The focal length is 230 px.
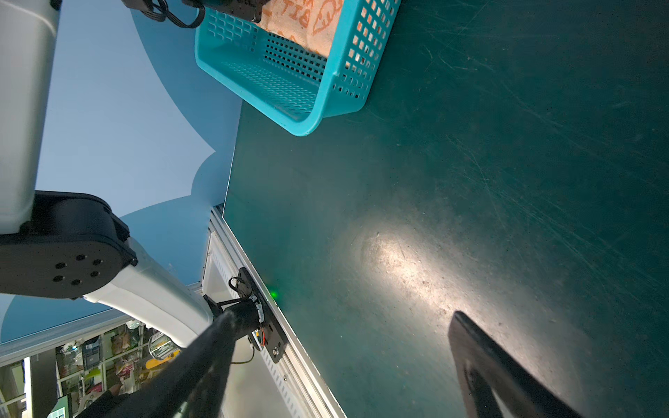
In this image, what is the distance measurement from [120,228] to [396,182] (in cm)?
32.5

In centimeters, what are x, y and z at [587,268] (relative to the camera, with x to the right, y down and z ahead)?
(18.9, 5.1, 17.6)

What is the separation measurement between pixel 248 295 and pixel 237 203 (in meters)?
0.20

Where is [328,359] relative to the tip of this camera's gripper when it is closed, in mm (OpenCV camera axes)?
(-11, 197, 285)

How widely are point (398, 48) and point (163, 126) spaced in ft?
1.65

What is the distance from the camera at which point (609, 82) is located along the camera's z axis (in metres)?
0.16

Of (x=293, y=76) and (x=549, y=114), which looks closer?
(x=549, y=114)

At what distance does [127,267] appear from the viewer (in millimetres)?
260

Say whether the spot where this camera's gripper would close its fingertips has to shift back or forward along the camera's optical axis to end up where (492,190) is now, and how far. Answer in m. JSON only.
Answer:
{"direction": "forward", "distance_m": 0.119}

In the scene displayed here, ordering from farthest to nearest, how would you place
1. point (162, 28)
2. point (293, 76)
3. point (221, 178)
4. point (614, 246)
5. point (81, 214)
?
point (221, 178) → point (162, 28) → point (293, 76) → point (81, 214) → point (614, 246)

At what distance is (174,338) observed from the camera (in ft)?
1.16

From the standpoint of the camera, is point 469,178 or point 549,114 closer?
point 549,114

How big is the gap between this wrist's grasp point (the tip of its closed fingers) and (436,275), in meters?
0.20

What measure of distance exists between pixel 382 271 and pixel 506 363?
9.27 inches

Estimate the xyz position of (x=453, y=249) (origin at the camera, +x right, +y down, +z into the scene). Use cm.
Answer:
(12.0, 5.1, 23.9)

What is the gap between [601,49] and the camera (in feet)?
0.54

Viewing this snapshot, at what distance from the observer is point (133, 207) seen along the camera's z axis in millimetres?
555

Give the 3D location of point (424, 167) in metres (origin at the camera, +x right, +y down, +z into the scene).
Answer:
(0.096, -0.029, 0.255)

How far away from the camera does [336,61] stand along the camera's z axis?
0.639ft

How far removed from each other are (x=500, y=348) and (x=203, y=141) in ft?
2.11

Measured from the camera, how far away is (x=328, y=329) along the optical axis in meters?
0.38

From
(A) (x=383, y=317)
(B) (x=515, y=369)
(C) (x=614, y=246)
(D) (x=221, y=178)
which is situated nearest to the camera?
(B) (x=515, y=369)

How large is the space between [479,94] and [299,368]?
48.7cm

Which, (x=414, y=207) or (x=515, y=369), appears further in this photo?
(x=414, y=207)

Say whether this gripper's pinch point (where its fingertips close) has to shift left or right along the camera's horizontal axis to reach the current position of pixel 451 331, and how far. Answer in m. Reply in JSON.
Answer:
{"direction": "right", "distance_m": 0.048}

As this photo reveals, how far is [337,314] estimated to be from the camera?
35.9cm

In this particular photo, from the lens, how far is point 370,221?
1.008ft
